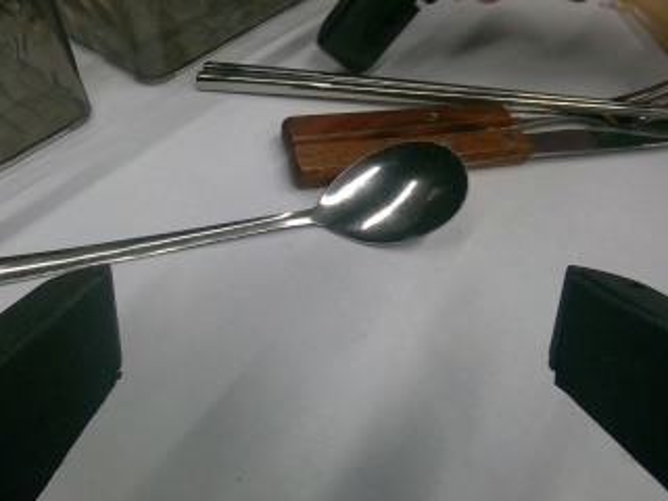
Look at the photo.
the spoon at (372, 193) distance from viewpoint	0.16 metres
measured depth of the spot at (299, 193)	0.17 metres
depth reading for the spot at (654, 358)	0.07 metres
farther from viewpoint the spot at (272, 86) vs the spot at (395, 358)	the spot at (272, 86)
